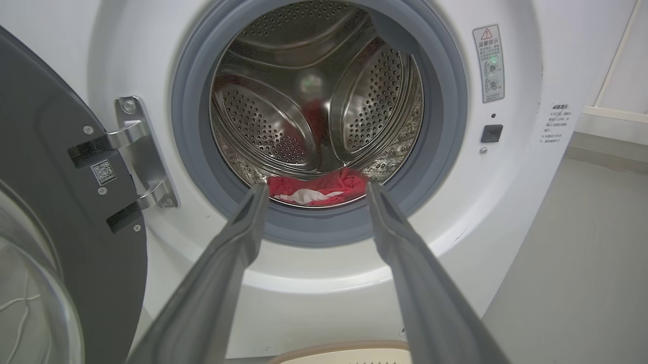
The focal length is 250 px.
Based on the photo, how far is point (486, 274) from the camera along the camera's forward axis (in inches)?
16.42

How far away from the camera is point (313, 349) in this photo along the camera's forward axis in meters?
0.41

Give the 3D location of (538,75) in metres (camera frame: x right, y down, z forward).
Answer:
(0.231, -0.108, 0.258)

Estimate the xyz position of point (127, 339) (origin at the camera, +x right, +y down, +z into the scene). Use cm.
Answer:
(-22.1, 18.8, 27.4)

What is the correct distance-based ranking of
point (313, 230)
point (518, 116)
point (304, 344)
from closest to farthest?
point (518, 116) < point (313, 230) < point (304, 344)

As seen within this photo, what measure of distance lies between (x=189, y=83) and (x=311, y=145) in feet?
1.53

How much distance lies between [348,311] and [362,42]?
0.58 meters

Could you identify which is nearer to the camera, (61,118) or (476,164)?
(61,118)

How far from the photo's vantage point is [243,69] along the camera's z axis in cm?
60.1

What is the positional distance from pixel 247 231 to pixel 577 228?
3.723 feet

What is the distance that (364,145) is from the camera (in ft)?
2.37

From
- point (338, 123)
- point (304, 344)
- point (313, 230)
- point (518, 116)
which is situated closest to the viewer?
point (518, 116)

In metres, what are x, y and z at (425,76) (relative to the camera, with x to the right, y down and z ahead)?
(0.122, -0.117, 0.294)

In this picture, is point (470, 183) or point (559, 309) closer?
point (470, 183)

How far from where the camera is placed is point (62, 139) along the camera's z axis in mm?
201

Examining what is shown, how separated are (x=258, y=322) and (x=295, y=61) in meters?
0.56

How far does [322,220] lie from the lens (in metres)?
0.41

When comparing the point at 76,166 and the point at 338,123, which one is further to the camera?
the point at 338,123

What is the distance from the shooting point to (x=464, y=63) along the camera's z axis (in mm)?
266

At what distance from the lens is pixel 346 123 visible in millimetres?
683

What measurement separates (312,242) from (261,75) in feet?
1.42

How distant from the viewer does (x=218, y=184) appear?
32.3 cm

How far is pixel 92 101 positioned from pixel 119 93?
0.03m
